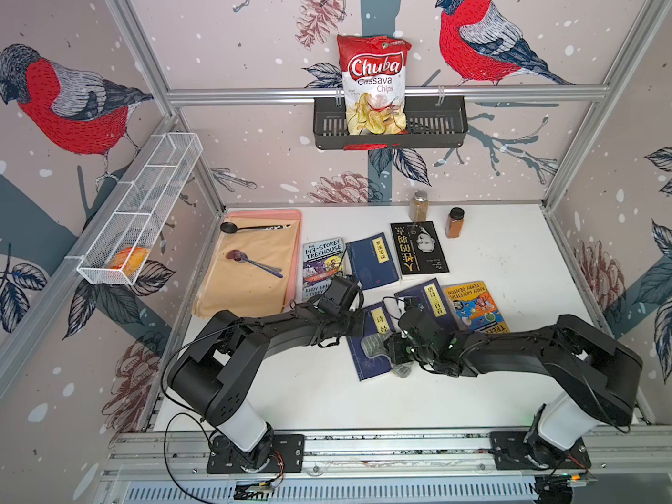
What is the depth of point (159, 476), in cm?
72.7
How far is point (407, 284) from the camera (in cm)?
101.8
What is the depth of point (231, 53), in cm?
89.0
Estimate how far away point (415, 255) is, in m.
1.069
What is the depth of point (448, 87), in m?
0.933
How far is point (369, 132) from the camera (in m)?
0.882
